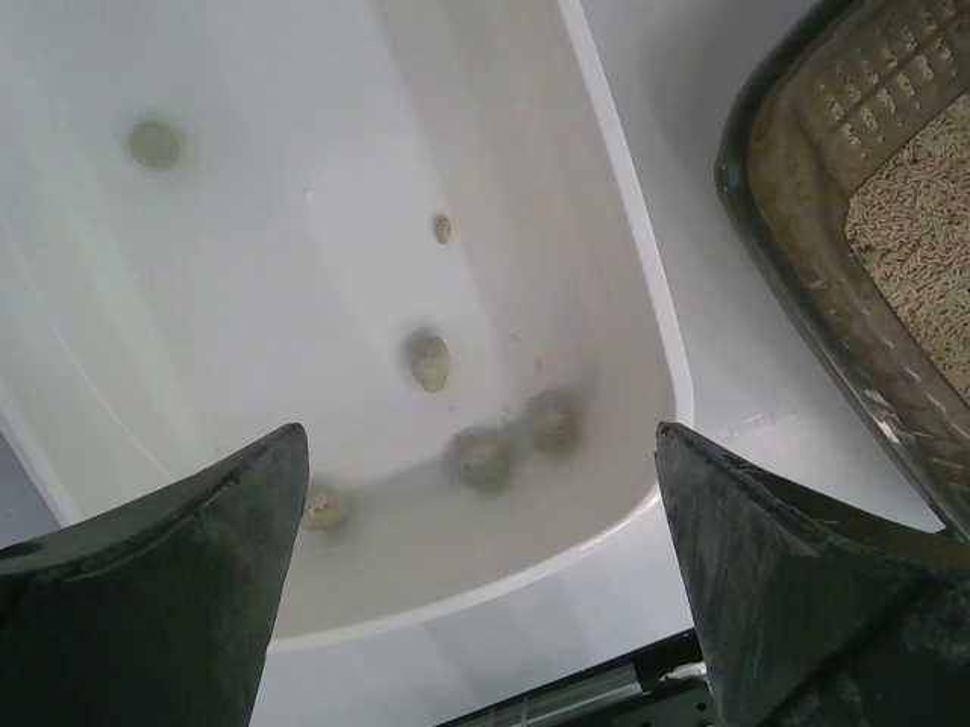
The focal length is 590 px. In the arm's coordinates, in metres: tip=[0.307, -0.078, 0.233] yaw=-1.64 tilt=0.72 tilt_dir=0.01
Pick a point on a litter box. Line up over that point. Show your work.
Litter box: at (258, 193)
Going straight down, the gripper lands at: (512, 338)
Offset right in the picture ~ -0.153 m
Offset up in the picture ~ 0.091 m
Picture right, in the arm's axes = (cos(yaw), sin(yaw)) = (cos(-1.64), sin(-1.64)) = (-0.069, -0.998)
Picture up, in the arm's axes = (-sin(yaw), cos(yaw)) = (0.998, -0.069)
Move = offset right * picture right + offset up * picture up = -0.153 * (-0.069, -0.998) + 0.091 * (0.998, -0.069) = (0.101, 0.146) m
Goal = tip + move = (0.307, -0.078) + (0.101, 0.146) = (0.408, 0.068) m
Length of the move = sqrt(0.101**2 + 0.146**2) = 0.178 m
Lined up to begin with (within 0.02 m)? 0.178 >= 0.02, so no
